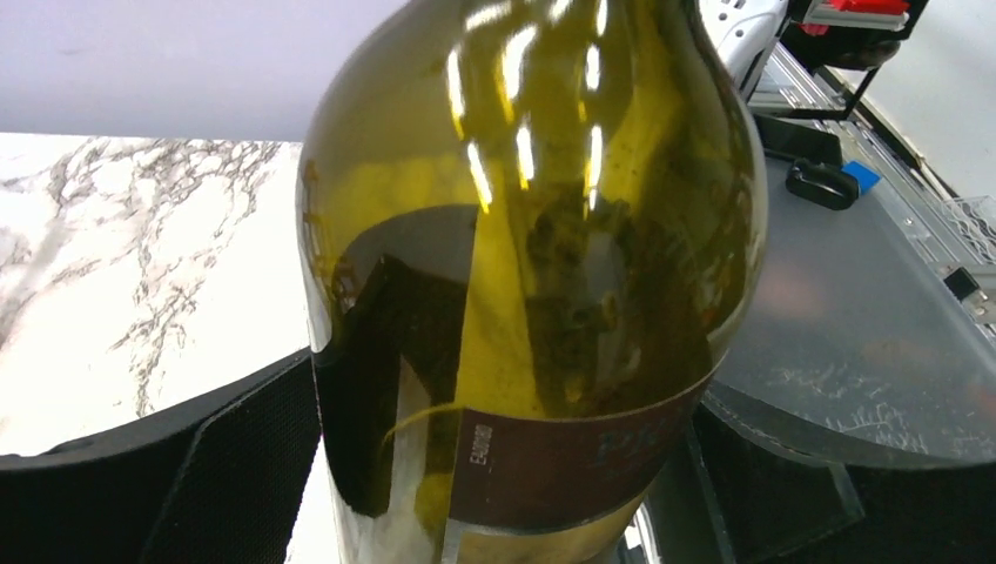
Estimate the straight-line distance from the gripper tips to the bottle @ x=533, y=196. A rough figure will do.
9 cm.
